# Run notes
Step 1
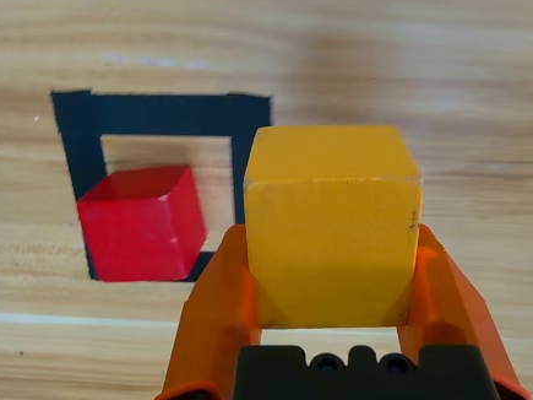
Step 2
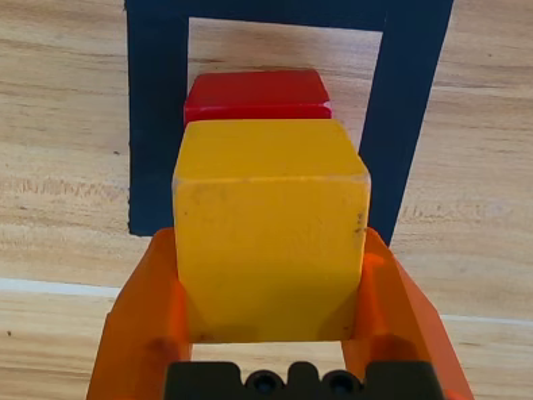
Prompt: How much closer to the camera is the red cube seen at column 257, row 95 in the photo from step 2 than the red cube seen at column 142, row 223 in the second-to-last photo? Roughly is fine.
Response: 51 mm

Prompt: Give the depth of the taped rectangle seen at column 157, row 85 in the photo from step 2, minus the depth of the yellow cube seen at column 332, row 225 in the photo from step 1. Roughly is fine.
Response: 69 mm

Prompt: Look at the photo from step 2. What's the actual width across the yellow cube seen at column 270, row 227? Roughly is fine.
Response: ~39 mm

